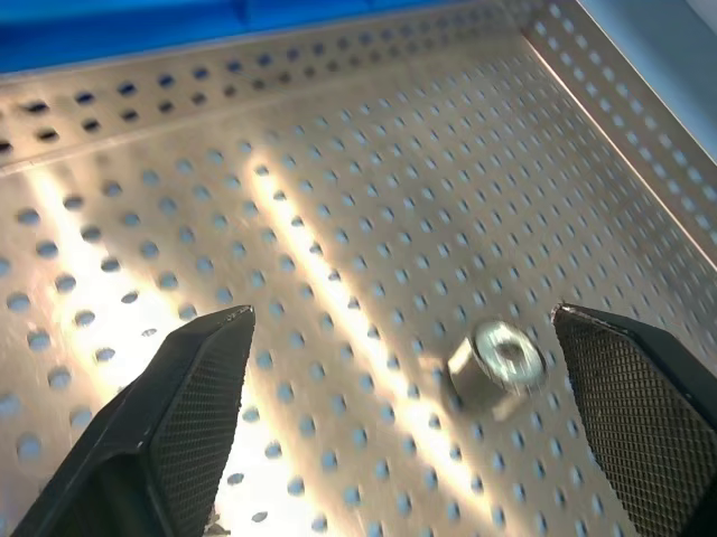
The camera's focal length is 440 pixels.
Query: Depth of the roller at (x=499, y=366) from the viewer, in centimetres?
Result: 19.3 cm
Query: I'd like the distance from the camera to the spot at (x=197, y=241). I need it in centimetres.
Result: 19.8 cm
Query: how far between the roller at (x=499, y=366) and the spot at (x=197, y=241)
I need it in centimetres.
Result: 14.5 cm
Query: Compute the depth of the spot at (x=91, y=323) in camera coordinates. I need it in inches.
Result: 6.6 in
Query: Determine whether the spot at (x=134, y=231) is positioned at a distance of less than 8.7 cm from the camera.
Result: no
